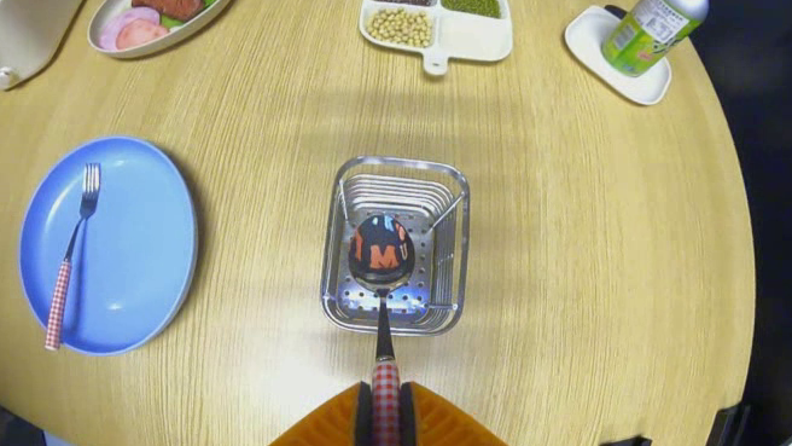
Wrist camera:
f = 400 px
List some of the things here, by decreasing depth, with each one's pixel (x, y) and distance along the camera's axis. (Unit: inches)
white divided tray: [583, 36]; 14.1 in
blue plate: [133, 260]; 11.1 in

